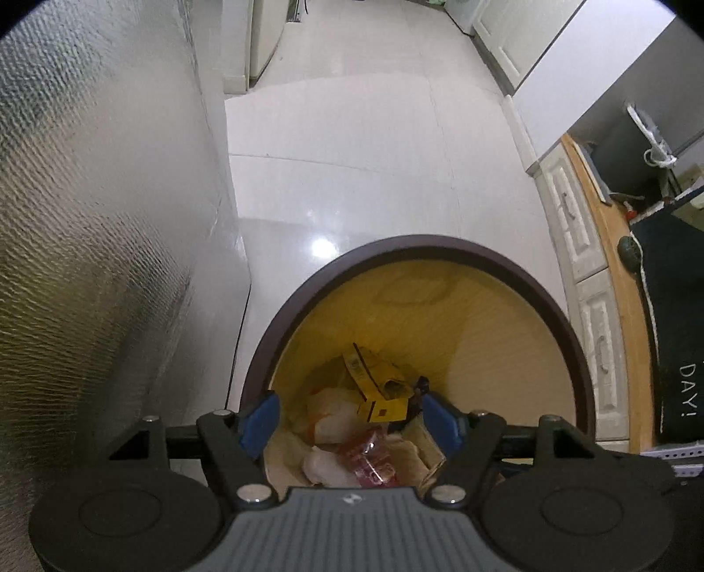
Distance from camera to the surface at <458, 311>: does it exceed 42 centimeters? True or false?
false
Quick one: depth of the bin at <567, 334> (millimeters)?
205 millimeters
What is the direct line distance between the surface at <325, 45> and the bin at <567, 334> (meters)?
1.456 meters
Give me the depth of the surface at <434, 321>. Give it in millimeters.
297 millimeters
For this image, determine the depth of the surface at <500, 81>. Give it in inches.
46.7 inches
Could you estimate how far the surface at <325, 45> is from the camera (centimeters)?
102.3 centimeters
